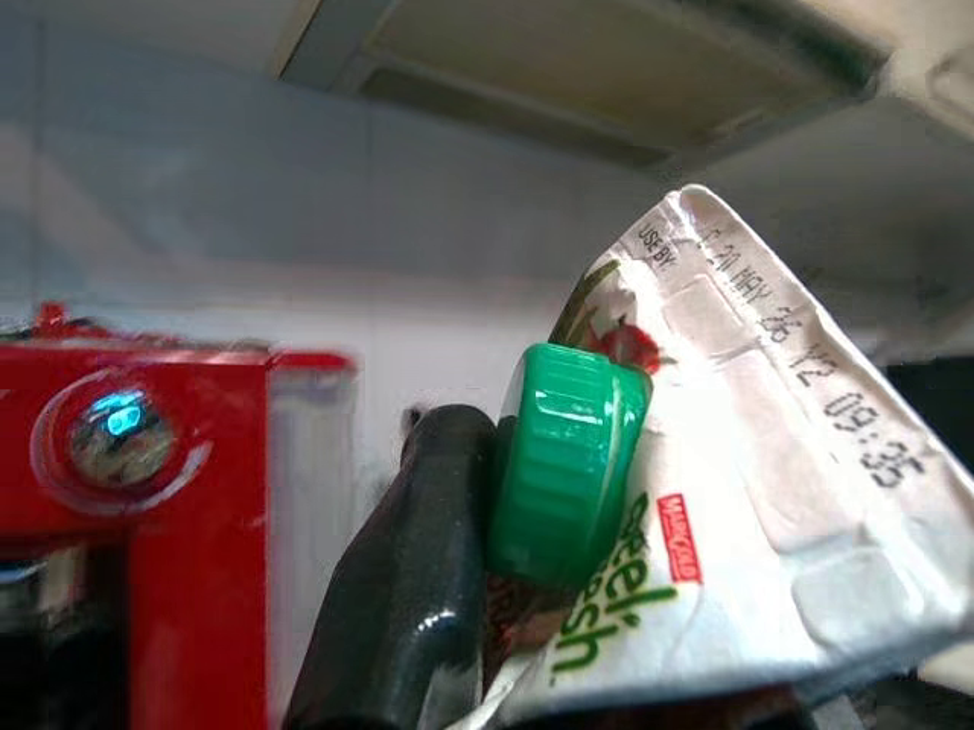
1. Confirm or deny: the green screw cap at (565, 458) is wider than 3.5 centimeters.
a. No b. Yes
a. No
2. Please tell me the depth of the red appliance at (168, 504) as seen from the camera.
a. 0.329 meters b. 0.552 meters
a. 0.329 meters
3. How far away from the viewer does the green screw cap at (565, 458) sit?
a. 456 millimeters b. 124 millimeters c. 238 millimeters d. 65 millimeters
d. 65 millimeters
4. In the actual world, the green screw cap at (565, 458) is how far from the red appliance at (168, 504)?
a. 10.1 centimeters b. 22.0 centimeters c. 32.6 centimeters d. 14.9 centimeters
c. 32.6 centimeters
